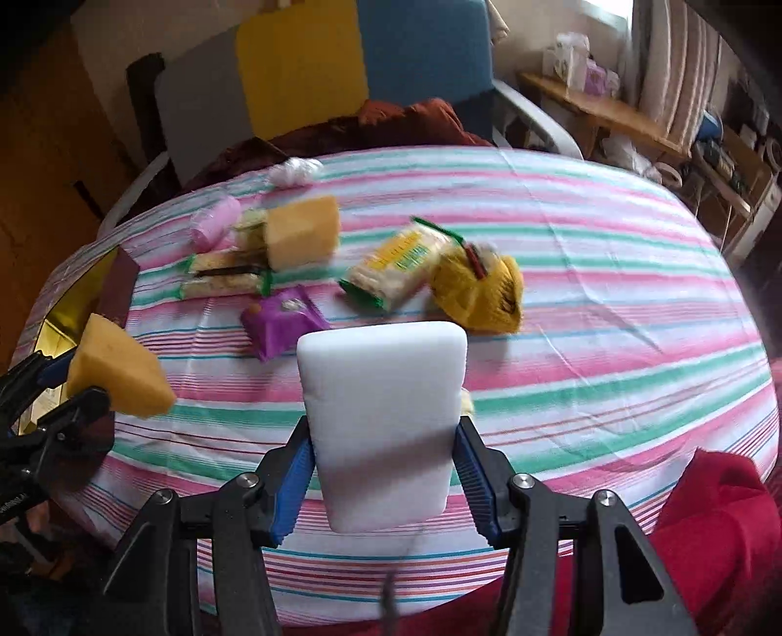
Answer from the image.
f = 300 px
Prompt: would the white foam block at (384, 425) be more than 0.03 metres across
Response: Yes.

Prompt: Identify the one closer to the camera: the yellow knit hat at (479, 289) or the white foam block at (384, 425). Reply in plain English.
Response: Comparing how far the yellow knit hat at (479, 289) and the white foam block at (384, 425) are from the camera, the nearer is the white foam block.

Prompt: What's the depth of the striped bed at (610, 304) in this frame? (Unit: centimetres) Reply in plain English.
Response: Relative to the camera, the striped bed at (610, 304) sits at a depth of 22.6 centimetres.

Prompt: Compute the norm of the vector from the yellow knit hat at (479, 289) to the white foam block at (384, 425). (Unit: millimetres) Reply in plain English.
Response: The direct distance between the yellow knit hat at (479, 289) and the white foam block at (384, 425) works out to 135 millimetres.

